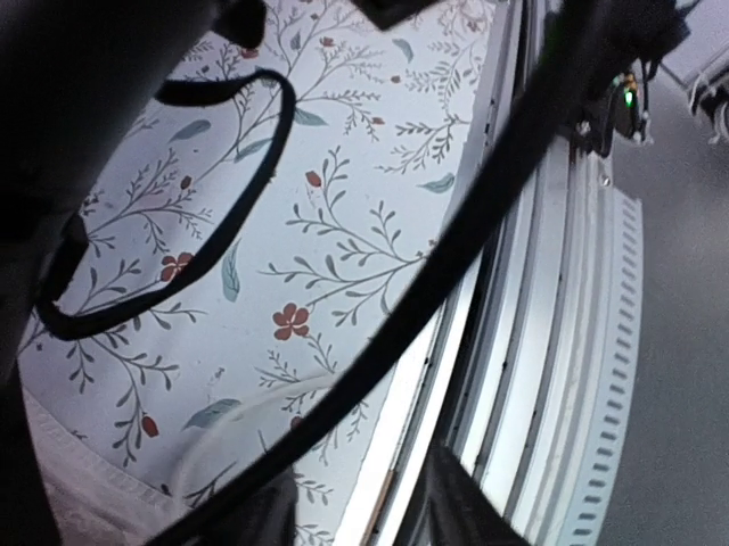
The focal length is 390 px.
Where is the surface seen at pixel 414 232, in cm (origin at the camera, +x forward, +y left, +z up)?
(21.4, -2.9, 1.9)

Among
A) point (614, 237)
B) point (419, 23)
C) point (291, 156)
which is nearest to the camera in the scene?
point (291, 156)

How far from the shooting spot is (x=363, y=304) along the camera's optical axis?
0.195m

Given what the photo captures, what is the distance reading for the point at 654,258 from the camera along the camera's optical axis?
26.1cm

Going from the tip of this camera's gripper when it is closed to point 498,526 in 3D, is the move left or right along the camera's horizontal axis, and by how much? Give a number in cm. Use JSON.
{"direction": "right", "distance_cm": 2.8}

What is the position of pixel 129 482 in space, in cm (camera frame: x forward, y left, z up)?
(13.7, 10.6, -9.8)

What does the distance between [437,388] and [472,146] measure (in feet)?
0.516

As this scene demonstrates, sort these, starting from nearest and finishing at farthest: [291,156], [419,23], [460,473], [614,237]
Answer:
[460,473]
[291,156]
[614,237]
[419,23]

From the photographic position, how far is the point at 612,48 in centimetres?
24.2

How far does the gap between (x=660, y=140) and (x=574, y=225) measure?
22.3 cm

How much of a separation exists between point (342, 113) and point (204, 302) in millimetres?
139

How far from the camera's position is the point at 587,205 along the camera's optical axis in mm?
255

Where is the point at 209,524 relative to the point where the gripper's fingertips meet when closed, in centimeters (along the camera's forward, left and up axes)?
(-3.6, 2.9, 0.4)

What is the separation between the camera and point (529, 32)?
317 mm

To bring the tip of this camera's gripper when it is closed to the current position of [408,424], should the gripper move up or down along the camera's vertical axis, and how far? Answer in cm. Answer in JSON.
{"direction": "down", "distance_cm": 2.6}

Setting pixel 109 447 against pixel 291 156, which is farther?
pixel 291 156

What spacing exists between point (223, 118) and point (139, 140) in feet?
0.170

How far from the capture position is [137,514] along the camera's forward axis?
0.132m

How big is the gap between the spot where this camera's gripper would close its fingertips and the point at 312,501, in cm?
9.1

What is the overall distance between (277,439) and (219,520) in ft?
0.359

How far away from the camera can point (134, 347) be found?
0.161 meters

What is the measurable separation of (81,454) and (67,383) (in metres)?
0.036

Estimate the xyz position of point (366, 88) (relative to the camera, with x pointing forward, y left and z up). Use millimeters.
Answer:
(239, -3, 119)

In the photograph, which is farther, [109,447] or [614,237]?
[614,237]

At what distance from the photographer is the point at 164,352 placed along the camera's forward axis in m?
0.165

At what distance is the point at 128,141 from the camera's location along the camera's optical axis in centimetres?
19.0

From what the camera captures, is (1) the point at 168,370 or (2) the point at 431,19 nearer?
(1) the point at 168,370
